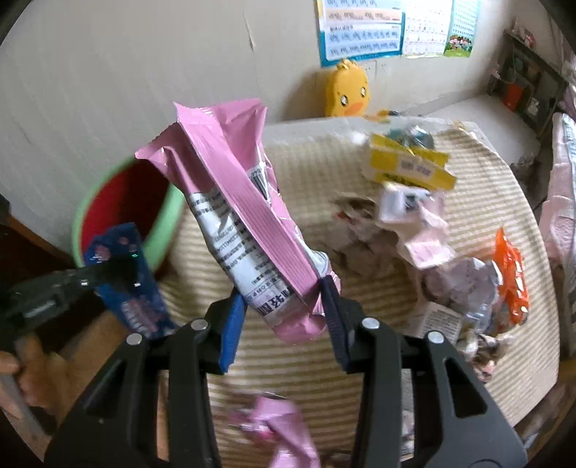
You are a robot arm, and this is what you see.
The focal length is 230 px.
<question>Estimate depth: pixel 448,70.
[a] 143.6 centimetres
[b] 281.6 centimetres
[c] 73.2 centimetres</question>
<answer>[c]</answer>
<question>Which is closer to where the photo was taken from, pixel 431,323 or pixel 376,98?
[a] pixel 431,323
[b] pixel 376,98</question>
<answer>[a]</answer>
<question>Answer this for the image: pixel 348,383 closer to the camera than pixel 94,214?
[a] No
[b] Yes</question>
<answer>[b]</answer>
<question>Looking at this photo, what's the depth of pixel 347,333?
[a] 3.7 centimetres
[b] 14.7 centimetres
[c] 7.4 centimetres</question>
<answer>[c]</answer>
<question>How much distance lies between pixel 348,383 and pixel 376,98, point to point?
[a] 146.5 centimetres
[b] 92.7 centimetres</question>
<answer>[b]</answer>
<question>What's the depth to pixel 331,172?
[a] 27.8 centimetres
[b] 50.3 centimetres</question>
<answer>[a]</answer>
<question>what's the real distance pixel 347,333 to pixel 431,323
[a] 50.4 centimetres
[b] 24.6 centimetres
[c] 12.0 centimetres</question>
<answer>[c]</answer>
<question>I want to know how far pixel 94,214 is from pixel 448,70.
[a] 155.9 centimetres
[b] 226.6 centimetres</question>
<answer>[a]</answer>
